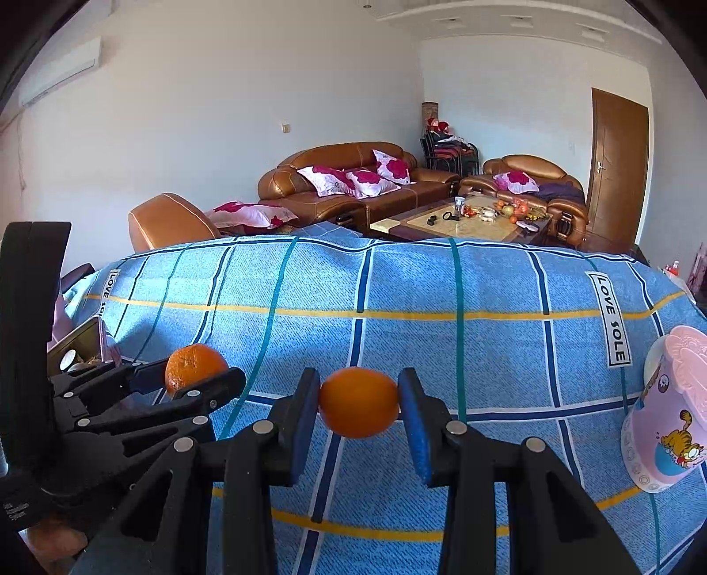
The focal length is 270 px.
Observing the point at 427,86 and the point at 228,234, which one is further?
the point at 427,86

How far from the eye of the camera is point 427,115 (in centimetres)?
333.6

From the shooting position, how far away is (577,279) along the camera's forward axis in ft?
0.60

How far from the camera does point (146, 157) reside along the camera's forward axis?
137.5 cm

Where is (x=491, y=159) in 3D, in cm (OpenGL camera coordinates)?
(183.6, 198.4, -297.3)

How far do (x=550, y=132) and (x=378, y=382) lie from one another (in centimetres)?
409.4

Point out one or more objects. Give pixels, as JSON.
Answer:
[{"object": "pink cartoon mug", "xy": [667, 416]}]

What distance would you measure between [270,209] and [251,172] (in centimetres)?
109.8

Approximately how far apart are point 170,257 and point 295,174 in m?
2.12

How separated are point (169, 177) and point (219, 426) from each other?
2277 millimetres

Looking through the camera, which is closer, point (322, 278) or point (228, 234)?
point (322, 278)

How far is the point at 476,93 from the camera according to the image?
8.900 ft

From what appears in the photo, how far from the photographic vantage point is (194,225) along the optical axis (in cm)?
90.7

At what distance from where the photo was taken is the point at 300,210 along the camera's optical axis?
177.3 cm

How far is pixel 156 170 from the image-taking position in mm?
1493

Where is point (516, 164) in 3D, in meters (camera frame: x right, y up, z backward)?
(2.010, 1.769, -2.646)

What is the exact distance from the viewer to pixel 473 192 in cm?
262.7

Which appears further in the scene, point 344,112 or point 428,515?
point 344,112
